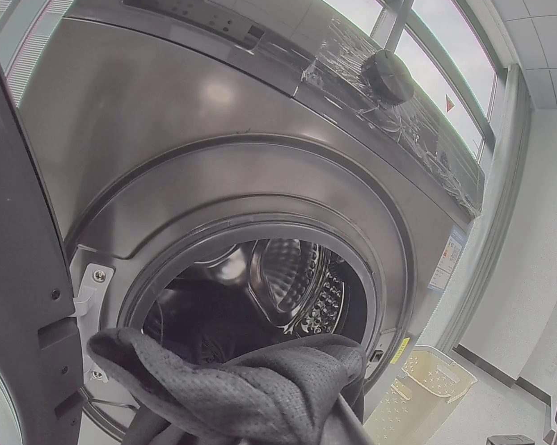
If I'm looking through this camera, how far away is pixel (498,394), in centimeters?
Approximately 97.4cm.

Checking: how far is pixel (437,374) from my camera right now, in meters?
Roughly 0.663m.

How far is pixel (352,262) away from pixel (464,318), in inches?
Close to 84.1in.

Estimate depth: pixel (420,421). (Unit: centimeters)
Depth: 41.2cm.

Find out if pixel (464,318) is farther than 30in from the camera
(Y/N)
Y

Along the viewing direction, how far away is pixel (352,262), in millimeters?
252mm, roughly.

